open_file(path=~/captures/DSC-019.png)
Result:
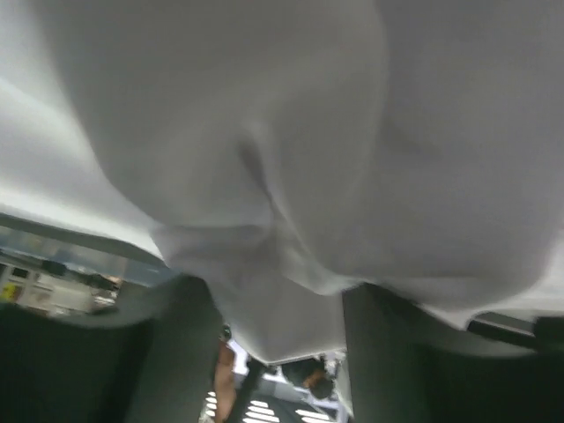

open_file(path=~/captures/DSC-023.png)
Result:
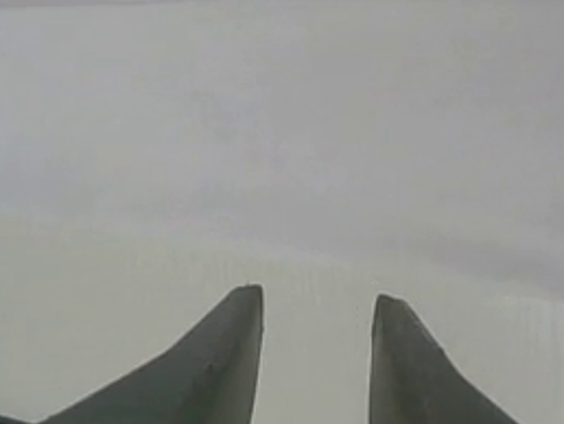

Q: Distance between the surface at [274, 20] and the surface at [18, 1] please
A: Just about 9.5 cm.
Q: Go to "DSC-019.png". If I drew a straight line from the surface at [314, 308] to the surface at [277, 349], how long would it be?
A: 2.2 cm or so.
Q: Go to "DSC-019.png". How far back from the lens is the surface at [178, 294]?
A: About 9.6 cm.
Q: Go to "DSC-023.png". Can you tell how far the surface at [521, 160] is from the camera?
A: About 26.6 cm.
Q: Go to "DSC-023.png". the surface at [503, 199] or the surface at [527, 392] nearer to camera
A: The nearer one is the surface at [503, 199].
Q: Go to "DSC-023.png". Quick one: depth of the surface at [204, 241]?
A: 34.7 cm from the camera.
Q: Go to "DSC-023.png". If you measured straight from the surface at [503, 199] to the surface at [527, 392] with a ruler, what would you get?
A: roughly 10.1 cm
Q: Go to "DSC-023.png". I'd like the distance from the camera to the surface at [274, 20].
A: Close to 26.4 cm.
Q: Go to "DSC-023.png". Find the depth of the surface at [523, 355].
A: I'd say 32.6 cm.
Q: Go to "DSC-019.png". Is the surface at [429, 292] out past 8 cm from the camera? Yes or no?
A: Yes
